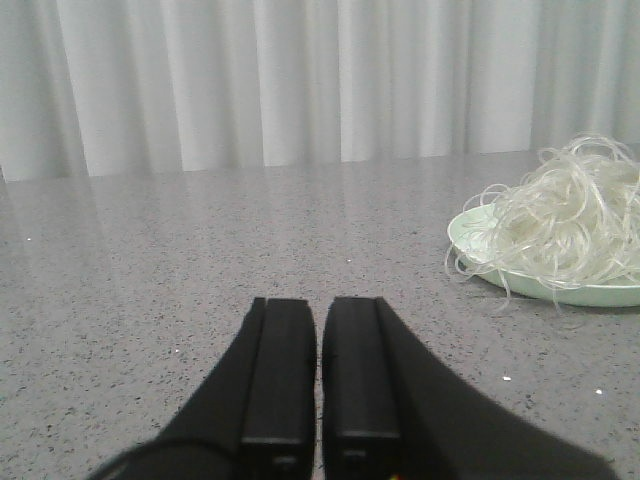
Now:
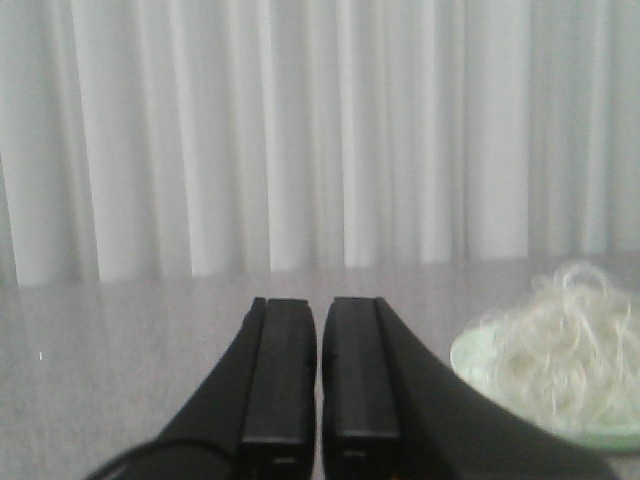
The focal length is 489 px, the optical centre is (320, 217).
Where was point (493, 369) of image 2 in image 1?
[492, 238]
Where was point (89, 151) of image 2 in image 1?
[65, 35]
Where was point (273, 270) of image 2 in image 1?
[267, 166]
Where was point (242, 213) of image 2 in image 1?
[233, 105]
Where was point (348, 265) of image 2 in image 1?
[344, 159]
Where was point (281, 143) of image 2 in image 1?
[272, 26]
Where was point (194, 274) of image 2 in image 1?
[185, 168]
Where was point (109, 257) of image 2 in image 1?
[96, 151]
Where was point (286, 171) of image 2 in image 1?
[278, 58]
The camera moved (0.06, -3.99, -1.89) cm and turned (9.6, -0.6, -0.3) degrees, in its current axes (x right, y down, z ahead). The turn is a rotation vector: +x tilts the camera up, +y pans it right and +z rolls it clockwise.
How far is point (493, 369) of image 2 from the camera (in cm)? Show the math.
In image 1: (492, 238)
Lens distortion: small
Without the rotation = (492, 238) rotated by (-9.6, 0.6, 0.3) degrees = (501, 323)
Parallax in y = 323 - 369 = -46 px
Pixels from centre = 323 - 217 = 106 px
Depth = (focal length * move down - pixels from centre * move ahead) / parallax = (489 * (-3.99) - 106 * (-1.89)) / (-46) = (-1951.11 - (-200.34)) / (-46) = -1750.77 / (-46) = 38.1 cm
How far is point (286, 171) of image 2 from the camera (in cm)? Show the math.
In image 1: (278, 58)
Lens distortion: small
Without the rotation = (278, 58) rotated by (-9.6, 0.6, 0.3) degrees = (285, 145)
Parallax in y = 145 - 171 = -26 px
Pixels from centre = 145 - 217 = -72 px
Depth = (focal length * move down - pixels from centre * move ahead) / parallax = (489 * (-3.99) - (-72) * (-1.89)) / (-26) = (-1951.11 - 136.08) / (-26) = -2087.19 / (-26) = 80.3 cm
